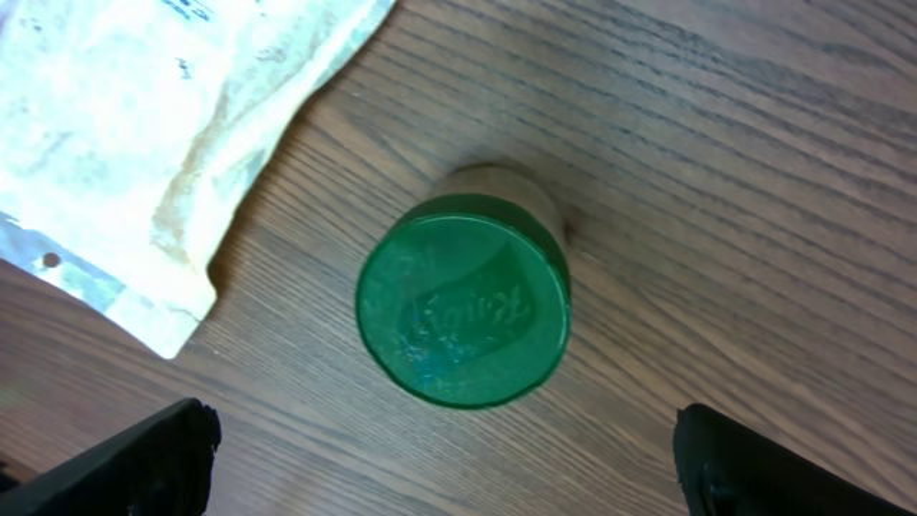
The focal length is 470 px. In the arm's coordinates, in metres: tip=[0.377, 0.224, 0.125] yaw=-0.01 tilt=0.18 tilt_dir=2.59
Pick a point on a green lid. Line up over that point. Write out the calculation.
Green lid: at (463, 288)
Where the gripper would land: (479, 322)
Error right in the picture ≈ -0.005 m
Error up in the picture ≈ 0.011 m
Picture right, in the arm's axes = (cos(yaw), sin(yaw)) = (cos(-0.01), sin(-0.01)) = (1.000, -0.010)
Picture up, in the arm's axes = (-sin(yaw), cos(yaw)) = (0.010, 1.000)
Move = error right · picture right + error up · picture up = -0.005 · (1.000, -0.010) + 0.011 · (0.010, 1.000) = (-0.005, 0.011) m
New position = tip + move = (0.377, 0.224) + (-0.005, 0.011) = (0.372, 0.235) m
Length of the move = √((-0.005)² + 0.011²) = 0.012 m
Already lined up (within 0.02 m)? 0.012 < 0.02, so yes
